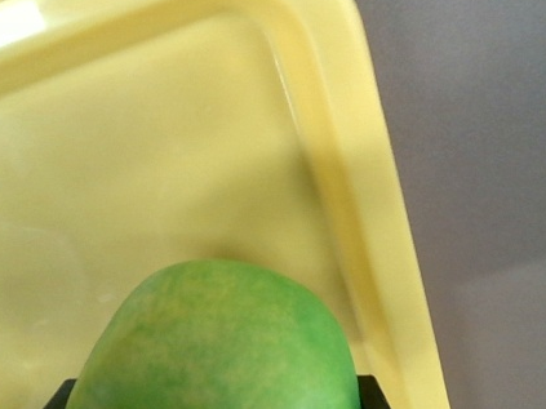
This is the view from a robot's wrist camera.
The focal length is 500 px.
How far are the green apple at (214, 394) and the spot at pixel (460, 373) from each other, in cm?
15.3 cm.
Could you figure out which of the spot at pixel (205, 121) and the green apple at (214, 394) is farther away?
The spot at pixel (205, 121).
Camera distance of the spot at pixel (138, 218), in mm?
178 mm.
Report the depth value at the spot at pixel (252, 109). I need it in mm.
158 mm.
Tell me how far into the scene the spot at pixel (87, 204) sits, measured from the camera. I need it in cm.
17.5 cm.
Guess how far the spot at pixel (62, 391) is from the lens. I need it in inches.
5.4 in.
